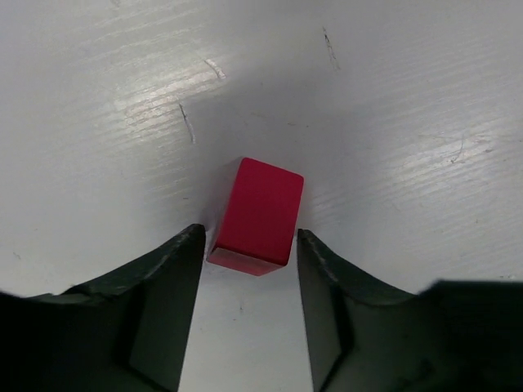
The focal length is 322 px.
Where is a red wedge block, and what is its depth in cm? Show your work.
Pixel: (258, 214)
Opposite edges: (223, 208), (295, 230)
Span in pixels = √((295 − 223)² + (230 − 208)²) = 75 px
Real span ≈ 3.1 cm
Distance from the camera = focal length × real span ÷ span in pixels = 322 × 3.1 ÷ 75 = 13.3 cm
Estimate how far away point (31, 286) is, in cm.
16.4
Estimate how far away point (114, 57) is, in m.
0.12
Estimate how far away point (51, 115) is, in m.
0.13
